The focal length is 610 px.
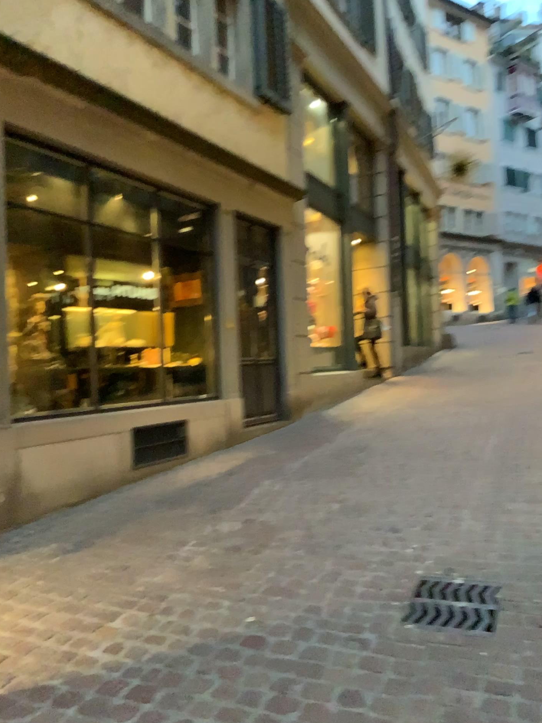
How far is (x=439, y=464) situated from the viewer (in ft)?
15.6

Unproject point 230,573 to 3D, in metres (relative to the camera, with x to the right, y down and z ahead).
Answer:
(-0.20, 1.05, 3.04)

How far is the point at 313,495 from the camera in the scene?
424cm

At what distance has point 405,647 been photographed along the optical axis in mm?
2296

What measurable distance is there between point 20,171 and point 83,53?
1.07m

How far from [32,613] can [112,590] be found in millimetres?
361

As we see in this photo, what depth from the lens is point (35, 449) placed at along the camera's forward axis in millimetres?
4176

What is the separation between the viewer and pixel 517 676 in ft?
6.82

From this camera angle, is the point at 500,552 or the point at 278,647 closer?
the point at 278,647

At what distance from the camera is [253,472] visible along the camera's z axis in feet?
16.1

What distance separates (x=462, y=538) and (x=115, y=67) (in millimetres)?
4197

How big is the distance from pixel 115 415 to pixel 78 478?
0.59 meters

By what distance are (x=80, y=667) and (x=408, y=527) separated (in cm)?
196

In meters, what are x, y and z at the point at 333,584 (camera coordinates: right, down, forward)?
(0.29, 1.04, 2.87)

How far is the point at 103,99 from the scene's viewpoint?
4594mm

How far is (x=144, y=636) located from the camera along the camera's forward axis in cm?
248

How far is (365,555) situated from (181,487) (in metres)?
1.83

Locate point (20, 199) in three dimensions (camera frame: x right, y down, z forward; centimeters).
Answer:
(-171, -110, 416)

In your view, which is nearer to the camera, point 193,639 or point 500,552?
point 193,639

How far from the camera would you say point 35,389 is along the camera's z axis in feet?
14.6
